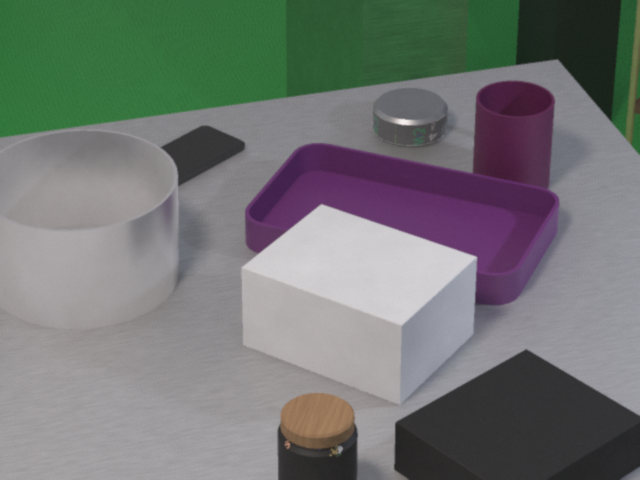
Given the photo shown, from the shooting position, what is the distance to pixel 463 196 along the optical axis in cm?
227.0

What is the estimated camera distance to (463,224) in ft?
7.316

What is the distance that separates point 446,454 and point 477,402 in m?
0.081

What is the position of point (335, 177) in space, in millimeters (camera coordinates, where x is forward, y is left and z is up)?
(2313, -17, 69)

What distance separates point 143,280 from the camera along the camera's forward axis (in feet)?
6.792

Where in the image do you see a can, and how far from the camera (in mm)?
(410, 117), 2362 mm

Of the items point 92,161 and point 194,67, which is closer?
point 92,161

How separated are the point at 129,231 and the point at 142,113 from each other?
218.9cm

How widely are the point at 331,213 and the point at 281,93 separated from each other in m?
2.207

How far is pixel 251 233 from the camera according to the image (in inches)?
85.85

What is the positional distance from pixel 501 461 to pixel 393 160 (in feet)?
1.827

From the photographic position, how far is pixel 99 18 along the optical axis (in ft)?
14.956

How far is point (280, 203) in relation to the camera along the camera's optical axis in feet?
7.434

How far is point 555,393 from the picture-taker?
1.888 m

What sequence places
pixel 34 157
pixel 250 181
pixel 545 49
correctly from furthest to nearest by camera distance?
pixel 545 49, pixel 250 181, pixel 34 157

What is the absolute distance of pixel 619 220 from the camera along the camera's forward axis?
2.243 meters

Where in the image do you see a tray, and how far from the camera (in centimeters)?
(415, 207), 225.9 centimeters

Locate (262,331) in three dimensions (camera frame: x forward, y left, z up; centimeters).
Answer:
(202.2, 5.5, -8.8)

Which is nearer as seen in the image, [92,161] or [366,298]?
[366,298]
